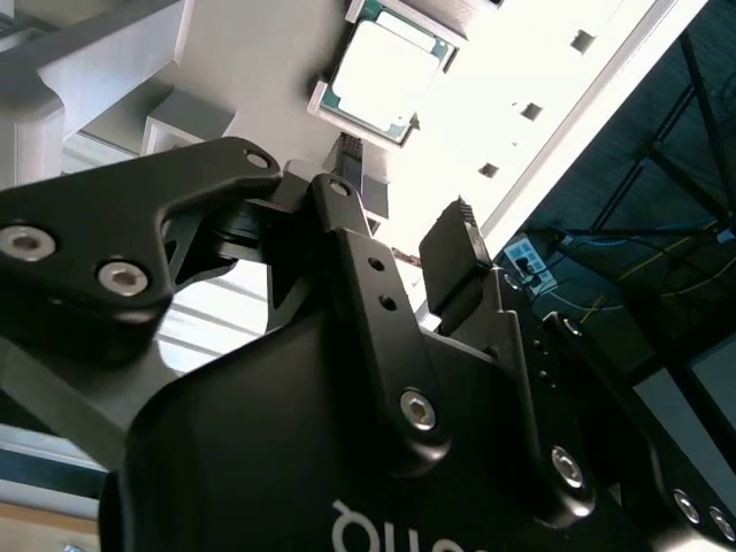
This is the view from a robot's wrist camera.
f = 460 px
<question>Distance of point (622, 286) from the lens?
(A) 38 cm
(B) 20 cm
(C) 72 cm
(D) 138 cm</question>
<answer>(D)</answer>
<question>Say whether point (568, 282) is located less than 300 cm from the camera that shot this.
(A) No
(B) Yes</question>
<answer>(B)</answer>
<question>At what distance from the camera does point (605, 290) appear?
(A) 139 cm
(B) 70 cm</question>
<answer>(A)</answer>
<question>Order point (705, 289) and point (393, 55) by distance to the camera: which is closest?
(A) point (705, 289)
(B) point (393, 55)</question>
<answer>(B)</answer>
